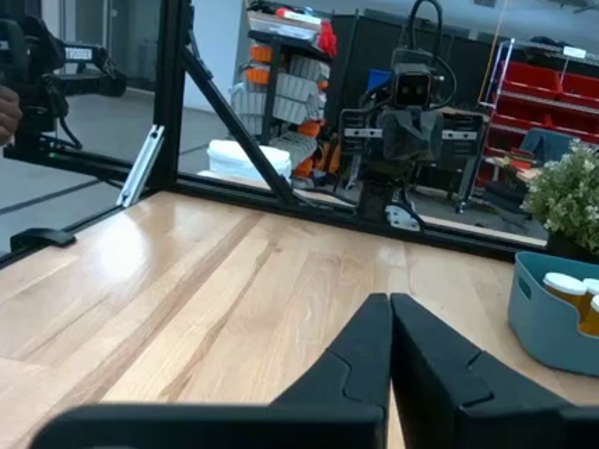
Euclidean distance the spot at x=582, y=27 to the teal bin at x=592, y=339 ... 459 centimetres
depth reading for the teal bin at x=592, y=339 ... 40 centimetres
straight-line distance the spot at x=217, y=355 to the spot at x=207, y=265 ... 18 centimetres
